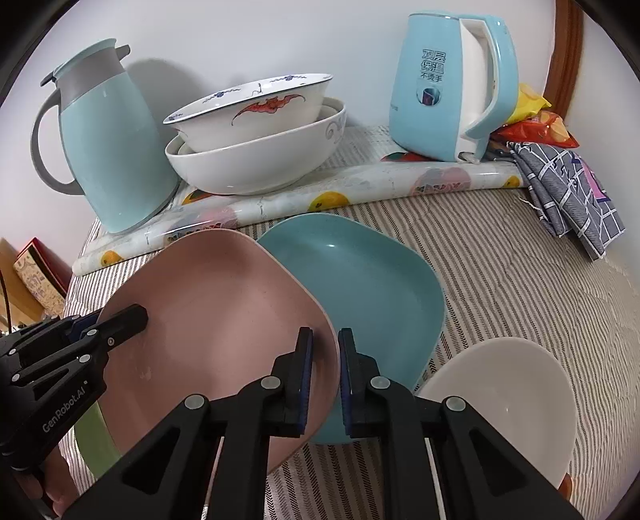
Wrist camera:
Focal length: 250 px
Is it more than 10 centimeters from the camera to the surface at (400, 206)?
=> Yes
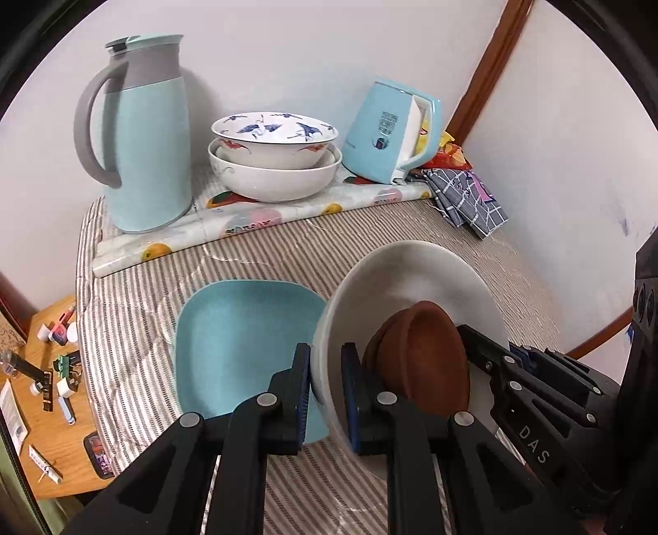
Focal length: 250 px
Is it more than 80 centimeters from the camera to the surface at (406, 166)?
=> No
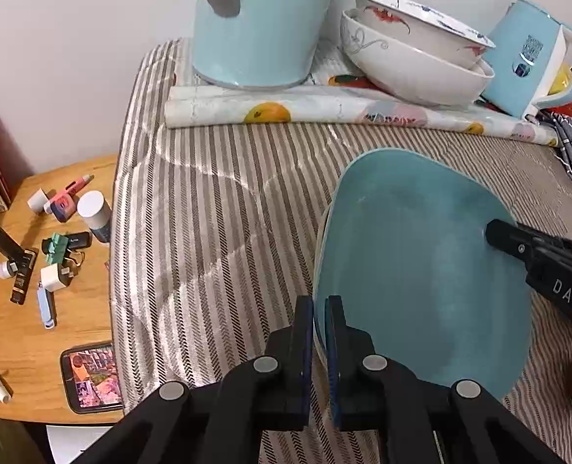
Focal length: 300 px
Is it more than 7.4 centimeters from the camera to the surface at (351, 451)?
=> Yes
